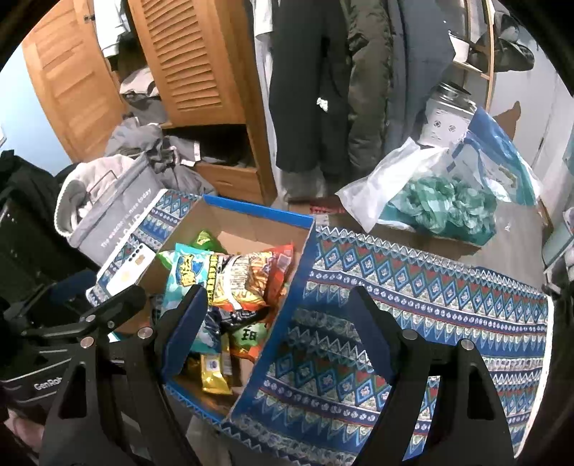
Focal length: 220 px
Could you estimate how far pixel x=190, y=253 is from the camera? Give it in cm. Around 32.8 cm.
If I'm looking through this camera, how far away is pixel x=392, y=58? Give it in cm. I'd estimate 30.7 cm.
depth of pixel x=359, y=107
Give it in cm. Pixel x=359, y=107 sits about 40.3 cm away.
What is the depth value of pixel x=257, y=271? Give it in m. Roughly 0.276 m.
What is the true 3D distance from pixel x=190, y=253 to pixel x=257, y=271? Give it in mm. Close to 124 mm.
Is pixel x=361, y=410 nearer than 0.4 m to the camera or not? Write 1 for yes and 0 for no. 1
